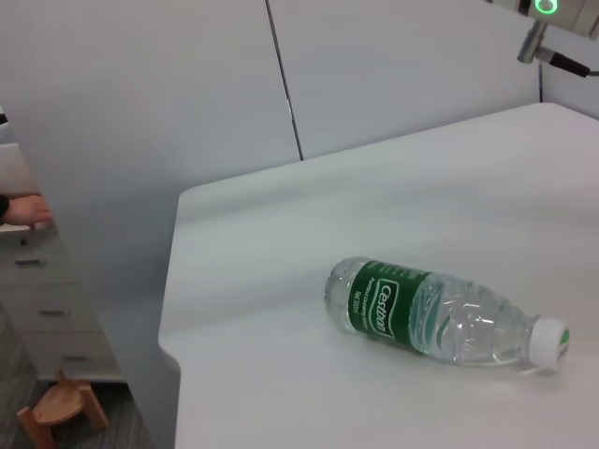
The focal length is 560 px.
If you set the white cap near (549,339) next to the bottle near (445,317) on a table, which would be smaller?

The white cap

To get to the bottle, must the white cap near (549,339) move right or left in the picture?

Left

